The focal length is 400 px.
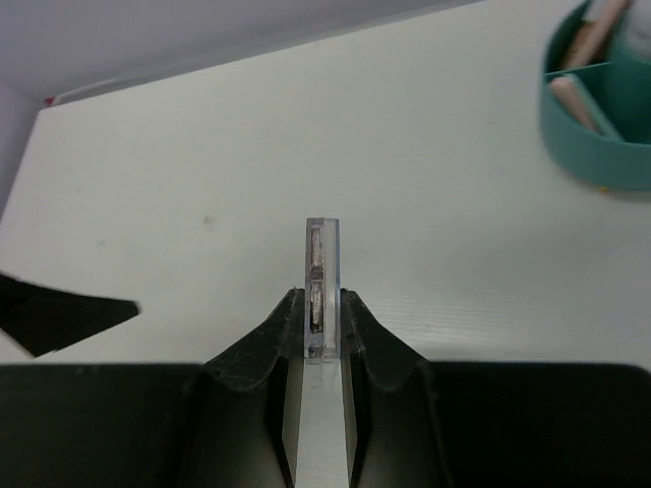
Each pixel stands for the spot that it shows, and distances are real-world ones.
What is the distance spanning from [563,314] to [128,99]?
2.308ft

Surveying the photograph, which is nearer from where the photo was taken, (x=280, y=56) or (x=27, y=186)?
(x=280, y=56)

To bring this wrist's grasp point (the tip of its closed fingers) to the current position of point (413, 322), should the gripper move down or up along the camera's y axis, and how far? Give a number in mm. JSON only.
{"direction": "down", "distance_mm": 54}

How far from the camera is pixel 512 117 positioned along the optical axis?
0.396m

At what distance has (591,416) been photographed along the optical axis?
0.031 m

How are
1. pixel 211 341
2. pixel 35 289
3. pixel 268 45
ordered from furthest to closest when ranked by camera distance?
1. pixel 268 45
2. pixel 211 341
3. pixel 35 289

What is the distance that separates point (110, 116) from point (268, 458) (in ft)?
2.486

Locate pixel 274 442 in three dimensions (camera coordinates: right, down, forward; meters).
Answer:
(-0.008, 0.032, 0.064)

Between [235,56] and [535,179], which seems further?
[235,56]

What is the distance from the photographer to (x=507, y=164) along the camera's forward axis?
0.383m

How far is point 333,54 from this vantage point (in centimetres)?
52.0

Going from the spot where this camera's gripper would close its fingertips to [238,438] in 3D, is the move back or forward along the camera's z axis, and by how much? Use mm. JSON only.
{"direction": "back", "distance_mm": 95}

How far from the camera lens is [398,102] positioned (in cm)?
45.6

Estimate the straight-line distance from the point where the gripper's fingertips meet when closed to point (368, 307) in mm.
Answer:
253

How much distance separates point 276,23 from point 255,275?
370mm

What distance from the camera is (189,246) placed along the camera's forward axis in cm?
51.5

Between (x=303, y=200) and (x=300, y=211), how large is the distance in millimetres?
14

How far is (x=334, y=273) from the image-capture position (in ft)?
0.528

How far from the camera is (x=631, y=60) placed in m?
0.264

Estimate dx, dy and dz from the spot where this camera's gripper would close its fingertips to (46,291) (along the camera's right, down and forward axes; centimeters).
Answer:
(-18.1, 1.1, 11.1)

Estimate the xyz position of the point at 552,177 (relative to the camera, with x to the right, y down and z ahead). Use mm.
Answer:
(210, -59, 362)

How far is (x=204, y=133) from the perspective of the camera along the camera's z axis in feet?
1.872

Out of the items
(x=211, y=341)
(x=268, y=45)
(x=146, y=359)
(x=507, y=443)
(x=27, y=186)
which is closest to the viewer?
(x=507, y=443)

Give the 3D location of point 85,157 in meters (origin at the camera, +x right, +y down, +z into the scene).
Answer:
(-0.401, -0.145, 0.674)

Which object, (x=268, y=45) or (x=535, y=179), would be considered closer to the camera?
(x=535, y=179)

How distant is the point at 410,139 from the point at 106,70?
0.590 m

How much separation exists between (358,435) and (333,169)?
1.357 ft
